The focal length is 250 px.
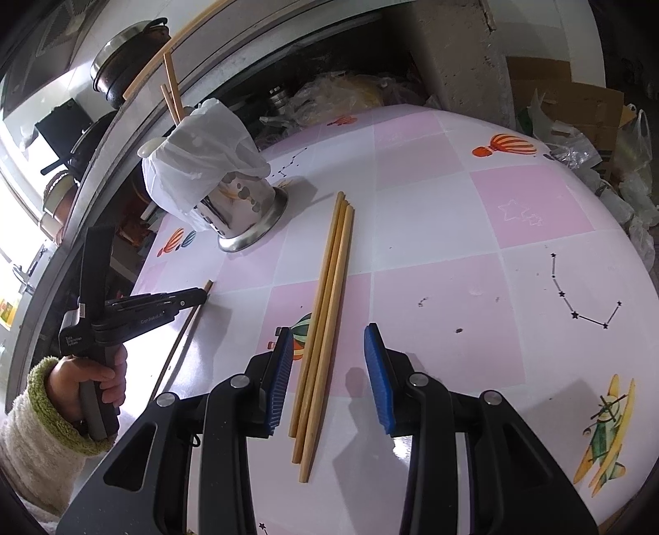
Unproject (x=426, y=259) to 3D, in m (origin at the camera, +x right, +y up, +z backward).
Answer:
(0.074, 0.010, -0.179)

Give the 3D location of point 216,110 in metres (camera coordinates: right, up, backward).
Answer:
(-0.112, 0.165, -0.203)

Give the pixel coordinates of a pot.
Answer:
(124, 53)

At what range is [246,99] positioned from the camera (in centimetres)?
68.6

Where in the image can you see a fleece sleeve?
(40, 423)

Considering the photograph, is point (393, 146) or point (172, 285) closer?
point (393, 146)

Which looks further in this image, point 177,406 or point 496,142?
point 496,142

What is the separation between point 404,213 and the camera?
21.4 centimetres

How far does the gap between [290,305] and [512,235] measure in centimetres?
19.0

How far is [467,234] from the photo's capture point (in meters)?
0.173

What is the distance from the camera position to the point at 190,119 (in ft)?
0.625

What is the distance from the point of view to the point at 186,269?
353 millimetres

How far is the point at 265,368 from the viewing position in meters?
0.085

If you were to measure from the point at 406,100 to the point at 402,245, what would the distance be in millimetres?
448

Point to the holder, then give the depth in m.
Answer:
(242, 205), 0.276 m

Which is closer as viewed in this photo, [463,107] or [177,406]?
[177,406]

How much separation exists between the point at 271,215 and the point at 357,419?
0.245 m

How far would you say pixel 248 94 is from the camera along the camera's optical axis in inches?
27.15

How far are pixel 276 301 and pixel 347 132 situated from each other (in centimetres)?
30.5

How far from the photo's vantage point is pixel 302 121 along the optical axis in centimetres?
46.4
